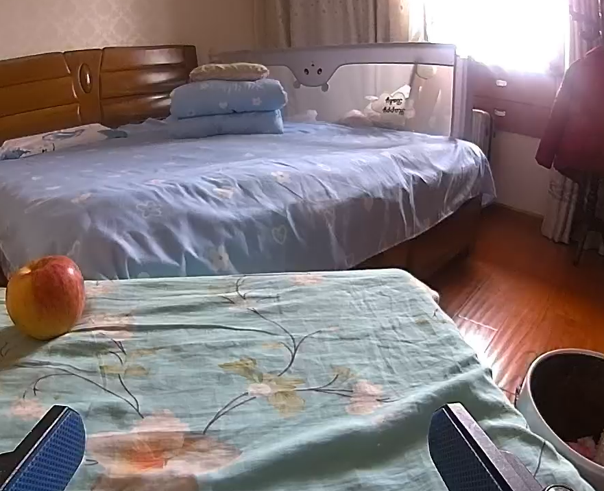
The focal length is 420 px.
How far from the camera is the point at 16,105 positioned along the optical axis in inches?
76.20

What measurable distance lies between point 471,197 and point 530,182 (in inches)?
43.19

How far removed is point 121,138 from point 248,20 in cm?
182.8

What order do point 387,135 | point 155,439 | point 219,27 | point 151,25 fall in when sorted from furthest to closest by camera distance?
1. point 219,27
2. point 151,25
3. point 387,135
4. point 155,439

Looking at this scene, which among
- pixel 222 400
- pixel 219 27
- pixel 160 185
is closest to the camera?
pixel 222 400

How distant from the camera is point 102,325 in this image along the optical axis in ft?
1.352

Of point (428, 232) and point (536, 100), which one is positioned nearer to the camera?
point (428, 232)

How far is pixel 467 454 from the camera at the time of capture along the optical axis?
0.081 meters

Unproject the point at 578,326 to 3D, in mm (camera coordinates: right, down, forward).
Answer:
(1059, 269, 1331)

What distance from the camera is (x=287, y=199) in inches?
32.33

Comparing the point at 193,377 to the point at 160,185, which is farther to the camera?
the point at 160,185

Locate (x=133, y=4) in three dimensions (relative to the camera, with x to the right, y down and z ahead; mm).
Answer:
(-1096, -1705, 2420)

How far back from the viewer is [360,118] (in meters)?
2.197

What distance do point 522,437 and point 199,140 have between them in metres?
1.643

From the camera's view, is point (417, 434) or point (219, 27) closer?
point (417, 434)

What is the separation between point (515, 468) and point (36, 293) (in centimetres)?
42.1

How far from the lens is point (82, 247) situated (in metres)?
0.565

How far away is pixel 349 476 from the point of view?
0.823 ft

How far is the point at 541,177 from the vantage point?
2334 millimetres

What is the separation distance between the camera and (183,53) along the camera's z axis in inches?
109.85

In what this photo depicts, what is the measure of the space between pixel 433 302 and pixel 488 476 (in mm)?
427

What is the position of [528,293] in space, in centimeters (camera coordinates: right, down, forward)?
(94.3, 17.6, 156.8)

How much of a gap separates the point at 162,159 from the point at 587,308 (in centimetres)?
172.0
